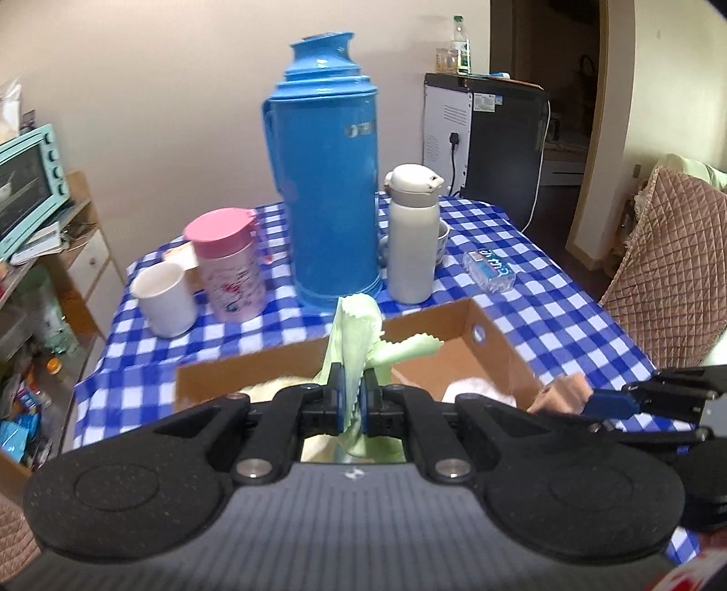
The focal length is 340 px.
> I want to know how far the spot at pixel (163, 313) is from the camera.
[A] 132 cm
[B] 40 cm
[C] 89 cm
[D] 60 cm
[B]
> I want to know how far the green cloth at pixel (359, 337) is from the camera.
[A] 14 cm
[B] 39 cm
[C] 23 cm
[A]
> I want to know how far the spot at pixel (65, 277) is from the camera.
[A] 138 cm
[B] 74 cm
[B]
